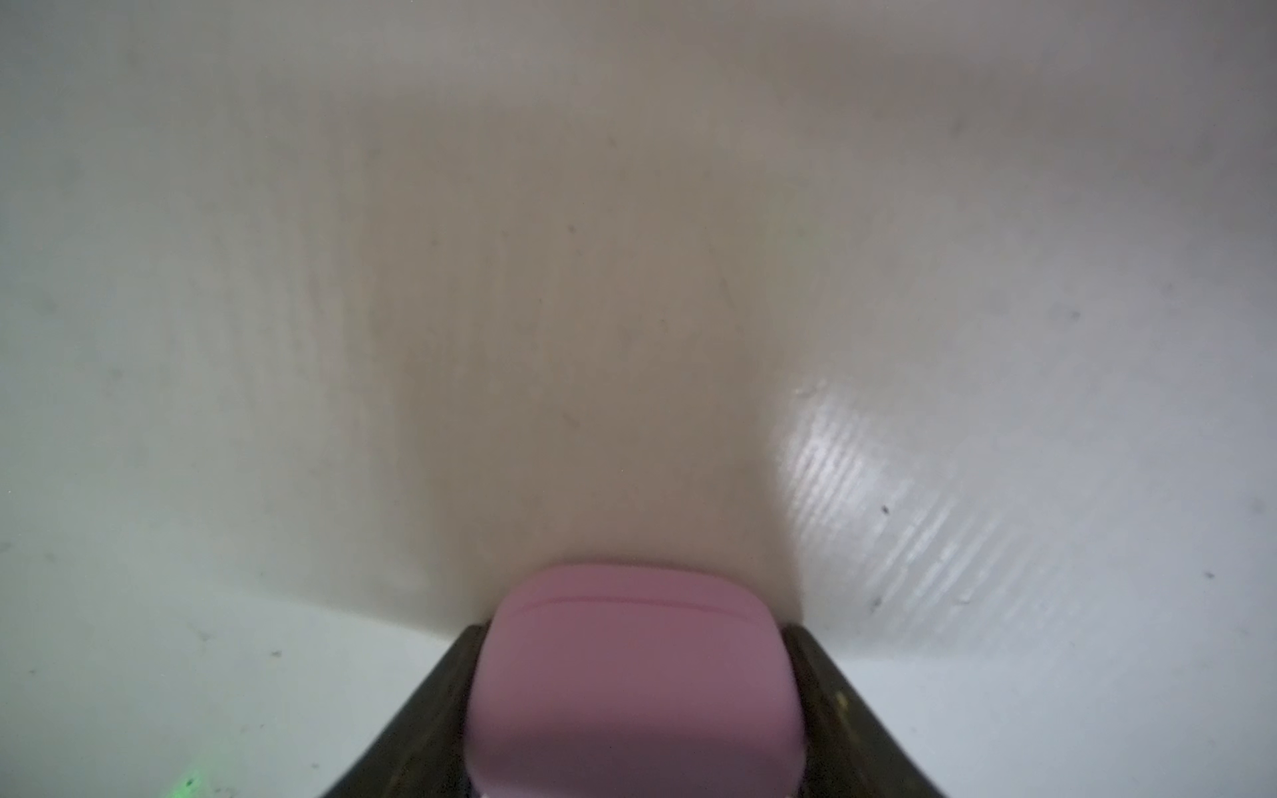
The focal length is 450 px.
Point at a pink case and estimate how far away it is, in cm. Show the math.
Position in the image: (636, 691)
Opposite edges: (473, 681), (794, 681)
Size in the image = 794 - 473 = 321 px
Physical size ≈ 5.3 cm
Distance from the camera = focal length * physical size / size in the image = 450 * 5.3 / 321 = 7.4 cm
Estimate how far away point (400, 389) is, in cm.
7.3
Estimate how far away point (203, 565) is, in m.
0.09
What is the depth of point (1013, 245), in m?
0.06
